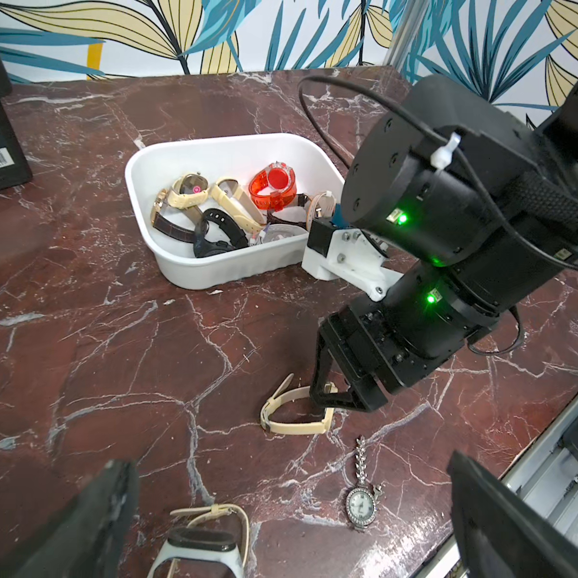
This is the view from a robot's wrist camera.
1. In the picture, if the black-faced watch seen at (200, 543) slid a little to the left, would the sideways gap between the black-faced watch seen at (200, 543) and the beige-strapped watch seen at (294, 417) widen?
yes
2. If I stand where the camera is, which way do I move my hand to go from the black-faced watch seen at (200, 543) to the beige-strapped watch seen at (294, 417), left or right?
right
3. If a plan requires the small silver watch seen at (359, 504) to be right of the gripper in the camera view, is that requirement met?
yes
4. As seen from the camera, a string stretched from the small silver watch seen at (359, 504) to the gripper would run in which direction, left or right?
left
